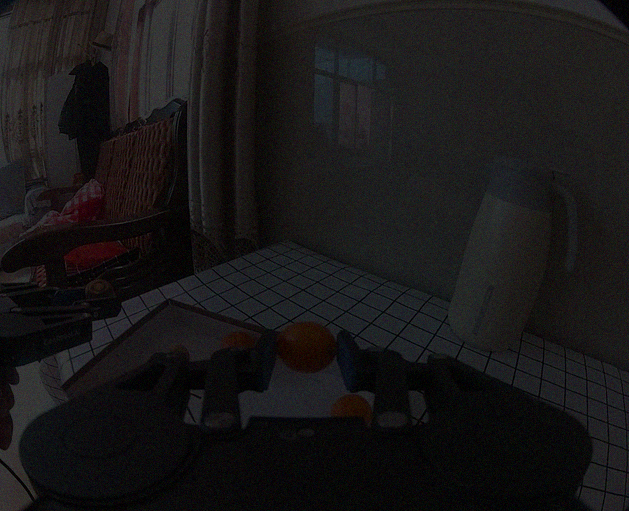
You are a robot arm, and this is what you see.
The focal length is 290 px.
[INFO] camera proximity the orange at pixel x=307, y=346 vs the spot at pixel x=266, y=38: orange at pixel x=307, y=346
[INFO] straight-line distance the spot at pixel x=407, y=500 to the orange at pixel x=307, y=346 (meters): 0.10
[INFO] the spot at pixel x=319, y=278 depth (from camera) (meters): 0.57
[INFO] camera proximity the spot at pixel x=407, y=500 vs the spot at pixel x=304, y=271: spot at pixel x=407, y=500
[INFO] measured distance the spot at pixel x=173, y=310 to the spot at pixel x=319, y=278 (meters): 0.28
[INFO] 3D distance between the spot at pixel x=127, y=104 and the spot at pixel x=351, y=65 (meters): 1.74
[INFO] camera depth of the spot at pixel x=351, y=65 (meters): 0.49
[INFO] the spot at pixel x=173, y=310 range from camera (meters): 0.40
